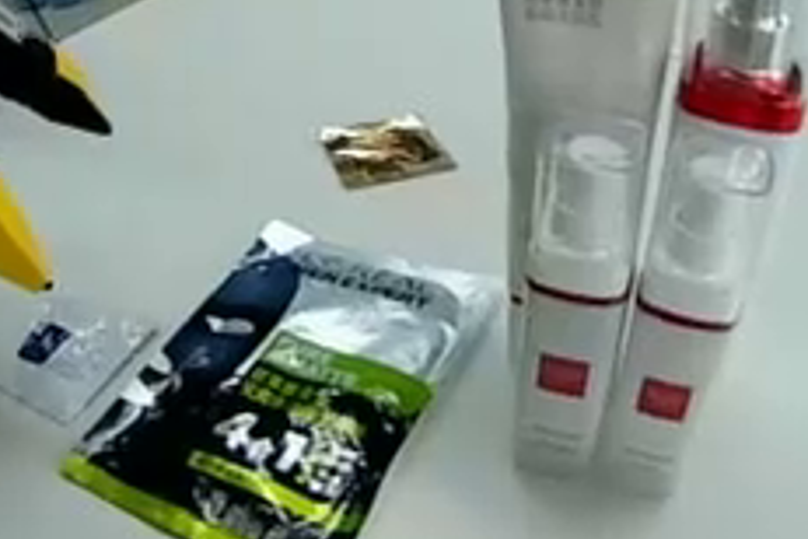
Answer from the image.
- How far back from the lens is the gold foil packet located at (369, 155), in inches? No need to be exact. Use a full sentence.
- The gold foil packet located at (369, 155) lies at roughly 16 inches from the camera.
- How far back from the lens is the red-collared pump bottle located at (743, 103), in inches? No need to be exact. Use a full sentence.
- The red-collared pump bottle located at (743, 103) lies at roughly 7 inches from the camera.
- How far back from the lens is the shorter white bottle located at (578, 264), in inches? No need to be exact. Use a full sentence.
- The shorter white bottle located at (578, 264) lies at roughly 7 inches from the camera.
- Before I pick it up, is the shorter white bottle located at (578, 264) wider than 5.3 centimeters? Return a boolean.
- False
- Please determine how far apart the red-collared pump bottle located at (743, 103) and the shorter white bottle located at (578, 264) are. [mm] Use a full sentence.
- The actual distance between the red-collared pump bottle located at (743, 103) and the shorter white bottle located at (578, 264) is close to 64 millimeters.
